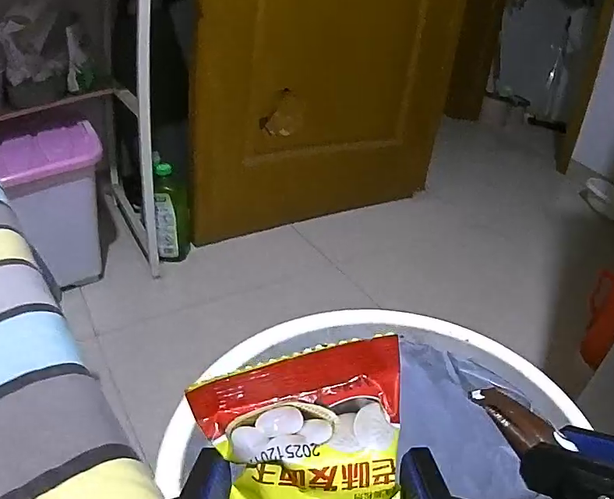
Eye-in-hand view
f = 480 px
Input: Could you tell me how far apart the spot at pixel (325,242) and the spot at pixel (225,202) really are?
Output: About 29.1 cm.
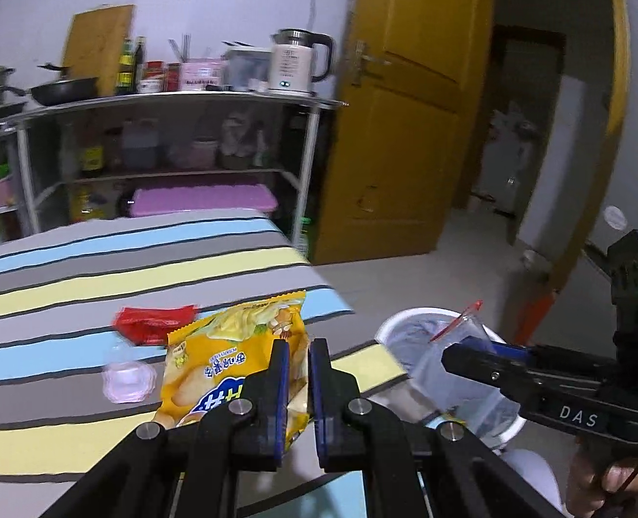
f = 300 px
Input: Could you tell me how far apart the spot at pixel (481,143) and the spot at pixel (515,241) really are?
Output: About 104.9 cm.
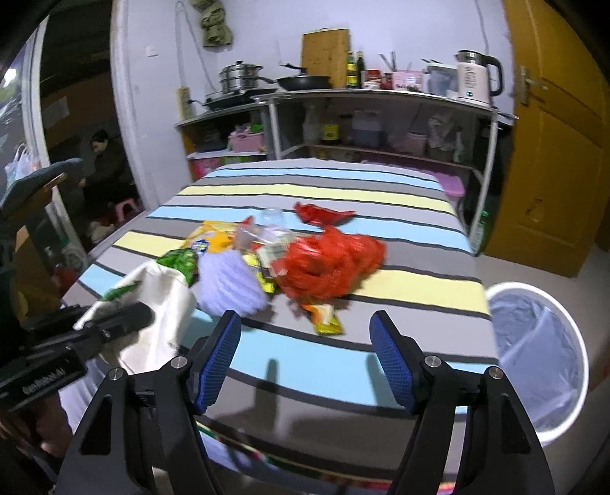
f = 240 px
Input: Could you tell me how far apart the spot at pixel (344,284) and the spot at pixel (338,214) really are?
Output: About 14.5 cm.
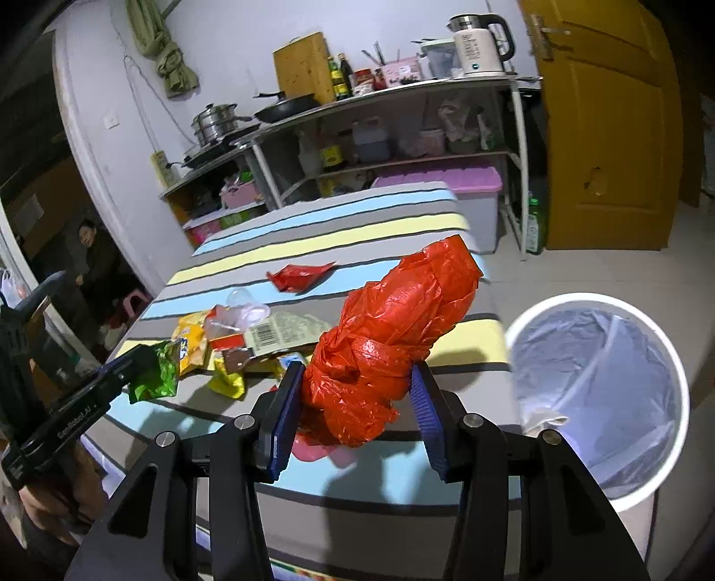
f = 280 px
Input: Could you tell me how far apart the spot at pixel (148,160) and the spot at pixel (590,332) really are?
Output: About 181.3 cm.
